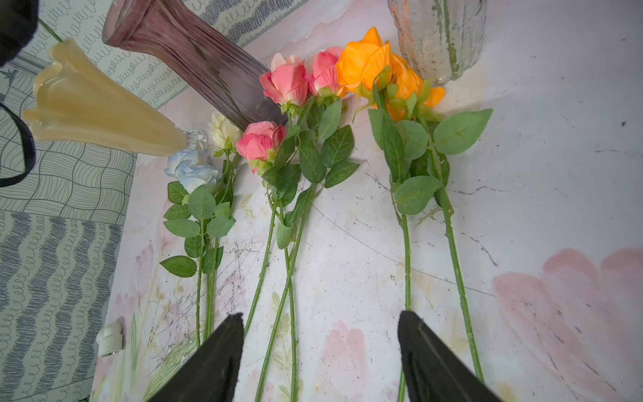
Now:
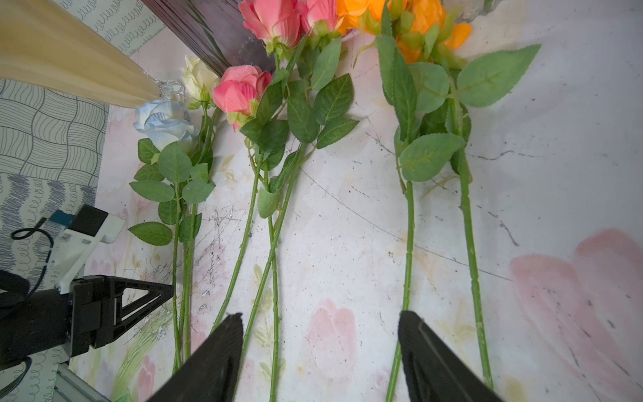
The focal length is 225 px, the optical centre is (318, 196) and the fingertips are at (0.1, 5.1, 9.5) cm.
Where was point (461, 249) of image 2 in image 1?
[450, 270]
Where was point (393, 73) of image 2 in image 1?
[383, 133]
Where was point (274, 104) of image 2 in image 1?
[288, 152]
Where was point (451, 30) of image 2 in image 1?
[428, 93]
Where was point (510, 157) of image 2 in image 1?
[484, 192]
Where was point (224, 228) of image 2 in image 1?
[244, 259]
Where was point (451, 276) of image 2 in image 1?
[445, 294]
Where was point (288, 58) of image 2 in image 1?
[299, 114]
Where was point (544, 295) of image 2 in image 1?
[522, 307]
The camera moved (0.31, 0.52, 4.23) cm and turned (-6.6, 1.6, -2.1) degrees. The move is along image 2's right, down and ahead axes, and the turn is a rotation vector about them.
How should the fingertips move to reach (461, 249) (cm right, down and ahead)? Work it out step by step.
Same point in image 1: (450, 270)
Lens distortion: small
Without the rotation = (450, 270) rotated by (6.6, -1.6, 2.1) degrees = (436, 246)
Disparity in x = 436 - 461 = -25 px
Pixels from centre = 436 - 318 = 118 px
Depth = (focal length * move right - pixels from centre * move ahead) / disparity = (225 * 0.31 - 118 * 4.23) / (-25) = (69.75 - 499.14) / (-25) = -429.39 / (-25) = 17.2 cm
Right of the camera: about 10.9 cm
Down from the camera: about 3.8 cm
Offset = (right, down, depth) - fingertips = (10.9, 3.8, 17.2) - (0.1, 5.1, 9.5) = (10.8, -1.3, 7.7) cm
Between the fingers? no
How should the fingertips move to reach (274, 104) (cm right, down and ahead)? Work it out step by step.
Same point in image 1: (288, 152)
Lens distortion: small, but non-square pixels can throw off triangulation
Depth by eye: about 25.5 cm
Right of the camera: about -5.0 cm
Down from the camera: about -9.7 cm
Offset = (right, down, depth) - fingertips = (-5.0, -9.7, 25.5) - (0.1, 5.1, 9.5) = (-5.1, -14.8, 16.0) cm
Between the fingers? no
